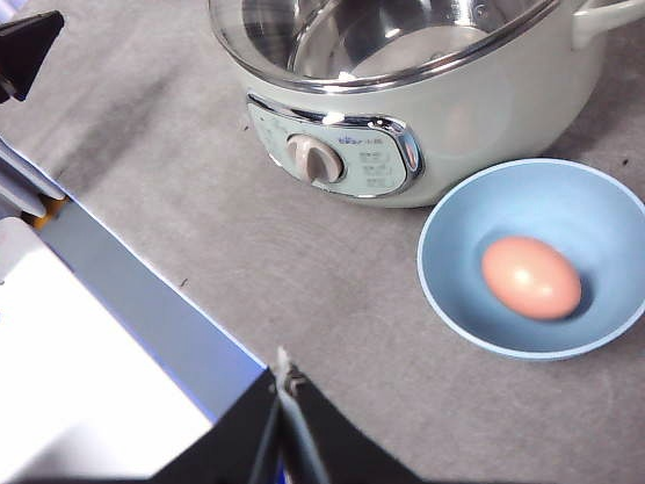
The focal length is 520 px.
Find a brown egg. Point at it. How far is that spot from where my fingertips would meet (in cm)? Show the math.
Where the fingertips would meet: at (282, 377), depth ≈ 13.4 cm
Brown egg: at (530, 277), depth ≈ 30.1 cm
Ahead = object depth - fingertip depth = 30.1 - 13.4 = 16.7 cm
Right of the fingertips ≈ 14.2 cm
Down from the fingertips ≈ -2.5 cm
Straight-line distance = sqrt(ahead^2 + right^2 + down^2) = sqrt(16.7^2 + 14.2^2 + (-2.5)^2) = 22.1 cm
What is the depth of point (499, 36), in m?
0.255
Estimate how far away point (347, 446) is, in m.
0.090
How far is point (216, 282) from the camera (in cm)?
42.3
